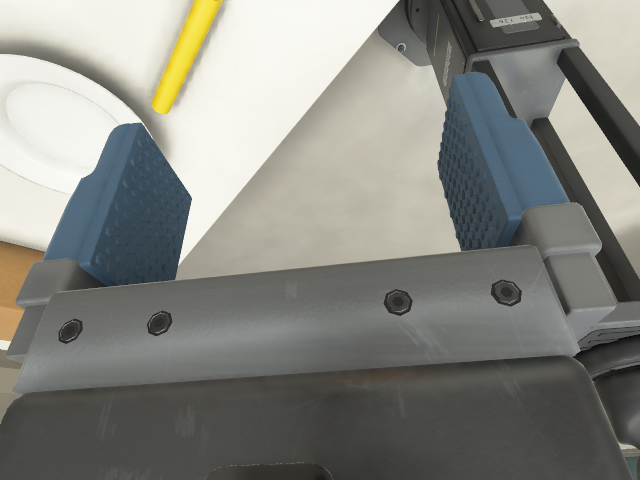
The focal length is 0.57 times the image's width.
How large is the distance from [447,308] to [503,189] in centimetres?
3.6

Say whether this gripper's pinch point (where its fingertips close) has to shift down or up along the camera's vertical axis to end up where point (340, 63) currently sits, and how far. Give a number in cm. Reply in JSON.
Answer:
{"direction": "up", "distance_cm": 11.1}

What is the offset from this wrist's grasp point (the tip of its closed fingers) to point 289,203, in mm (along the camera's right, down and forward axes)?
(-125, -125, 1479)

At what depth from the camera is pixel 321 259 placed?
2008mm

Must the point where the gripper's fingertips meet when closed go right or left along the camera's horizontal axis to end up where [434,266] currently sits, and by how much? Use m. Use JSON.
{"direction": "right", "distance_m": 0.027}

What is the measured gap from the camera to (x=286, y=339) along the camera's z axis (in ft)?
0.206

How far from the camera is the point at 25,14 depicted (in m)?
0.264

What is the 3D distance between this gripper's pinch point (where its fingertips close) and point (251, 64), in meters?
0.210

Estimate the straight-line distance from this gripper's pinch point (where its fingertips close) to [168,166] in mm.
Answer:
47

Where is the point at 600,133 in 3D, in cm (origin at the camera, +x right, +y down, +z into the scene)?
(100.4, -38.1, 133.1)

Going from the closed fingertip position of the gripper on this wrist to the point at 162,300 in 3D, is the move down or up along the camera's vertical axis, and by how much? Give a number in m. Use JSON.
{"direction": "down", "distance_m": 0.044}

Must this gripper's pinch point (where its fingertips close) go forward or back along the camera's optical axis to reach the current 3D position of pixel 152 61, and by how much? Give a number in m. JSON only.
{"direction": "forward", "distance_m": 0.168}

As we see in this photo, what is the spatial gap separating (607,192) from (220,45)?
1867 millimetres

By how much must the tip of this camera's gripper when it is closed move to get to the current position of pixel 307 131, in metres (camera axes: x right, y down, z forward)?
(-0.037, -0.343, 1.158)

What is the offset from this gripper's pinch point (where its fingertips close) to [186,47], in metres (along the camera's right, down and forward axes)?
(-0.091, -0.108, 0.144)

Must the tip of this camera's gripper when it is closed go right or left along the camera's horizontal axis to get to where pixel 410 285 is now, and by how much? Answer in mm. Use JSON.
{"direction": "right", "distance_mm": 22}

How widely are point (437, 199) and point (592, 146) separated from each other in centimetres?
57.9

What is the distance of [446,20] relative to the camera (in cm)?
70.7

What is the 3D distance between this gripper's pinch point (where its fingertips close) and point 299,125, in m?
1.192

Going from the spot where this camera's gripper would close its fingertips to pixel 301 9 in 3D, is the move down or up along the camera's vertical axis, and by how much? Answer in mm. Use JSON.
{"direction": "up", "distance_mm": 133}
